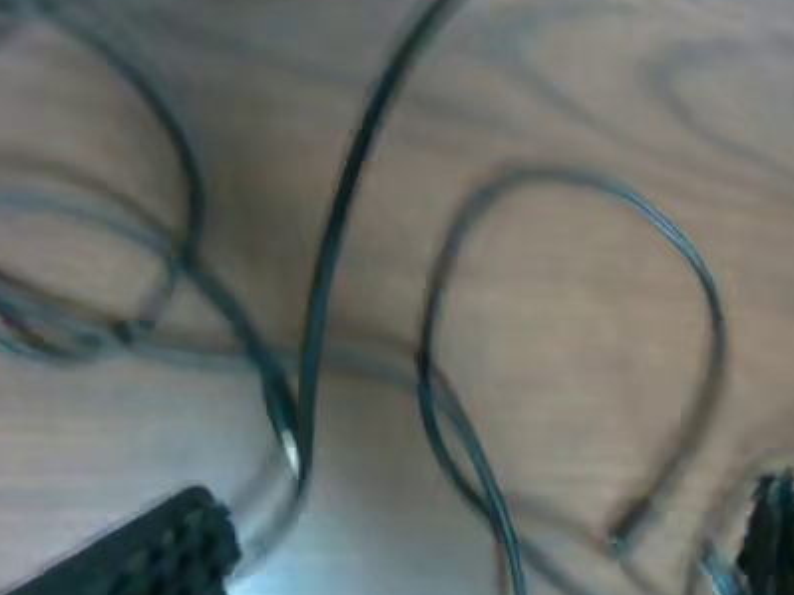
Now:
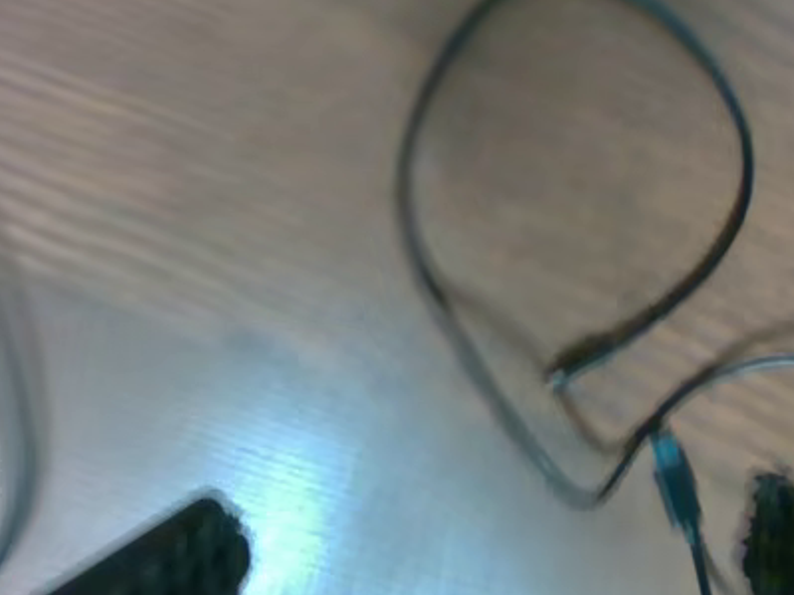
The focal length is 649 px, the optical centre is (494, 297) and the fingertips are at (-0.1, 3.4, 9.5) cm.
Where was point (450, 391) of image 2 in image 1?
out of view
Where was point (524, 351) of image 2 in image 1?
[580, 534]
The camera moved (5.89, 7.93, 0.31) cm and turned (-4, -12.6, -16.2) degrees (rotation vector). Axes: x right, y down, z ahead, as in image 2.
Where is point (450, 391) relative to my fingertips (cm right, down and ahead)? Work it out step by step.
In image 1: out of view, so can't triangulate
Estimated depth ≈ 27.9 cm
Right of the camera = (x − centre x) × depth / focal length = (450 − 494) × 27.9 / 649 = -1.9 cm
Down from the camera = (y − centre y) × depth / focal length = (391 − 297) × 27.9 / 649 = 4.0 cm
Offset = (right, down, depth) − fingertips = (-1.9, 4.0, 27.9) − (-0.1, 3.4, 9.5) = (-1.8, 0.6, 18.4) cm
If I closed now, would that point be between the fingertips? no
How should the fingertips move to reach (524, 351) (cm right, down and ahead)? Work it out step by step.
In image 1: (580, 534)
Lens distortion: small
Corrected for the turn = (580, 534) rotated by (4, 12.6, 16.2) degrees = (660, 528)
Parallax in y = 528 − 351 = 177 px
Pixels from centre = 528 − 297 = 231 px
Depth = (focal length × move down − pixels from centre × move ahead) / parallax = (649 × 7.93 − 231 × 0.31) / 177 = (5146.57 − 71.61) / 177 = 5074.96 / 177 = 28.7 cm
Right of the camera = (x − centre x) × depth / focal length = (524 − 494) × 28.7 / 649 = 1.3 cm
Down from the camera = (y − centre y) × depth / focal length = (351 − 297) × 28.7 / 649 = 2.4 cm
Offset = (right, down, depth) − fingertips = (1.3, 2.4, 28.7) − (-0.1, 3.4, 9.5) = (1.4, -1.0, 19.2) cm
If I closed now, would that point be between the fingertips? no
